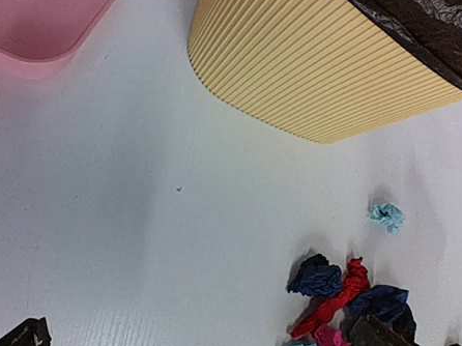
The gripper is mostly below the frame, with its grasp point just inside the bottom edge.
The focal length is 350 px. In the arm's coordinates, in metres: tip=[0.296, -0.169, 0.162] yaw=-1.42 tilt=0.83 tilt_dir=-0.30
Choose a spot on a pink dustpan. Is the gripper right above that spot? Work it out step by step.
Pink dustpan: at (13, 12)
Going straight down, the gripper lands at: (104, 294)
Error right in the picture ≈ -0.100 m
Error up in the picture ≈ 0.216 m
Picture right, in the arm's axes = (cos(yaw), sin(yaw)) = (cos(-1.42), sin(-1.42)) = (0.150, -0.989)
Picture up, in the arm's axes = (-sin(yaw), cos(yaw)) = (0.989, 0.150)
Move = error right × picture right + error up × picture up = -0.100 × (0.150, -0.989) + 0.216 × (0.989, 0.150) = (0.199, 0.131) m
New position = tip + move = (0.296, -0.169) + (0.199, 0.131) = (0.495, -0.038) m
Length of the move = √(0.199² + 0.131²) = 0.238 m
Lined up (within 0.02 m)? 0.238 ≥ 0.02, so no
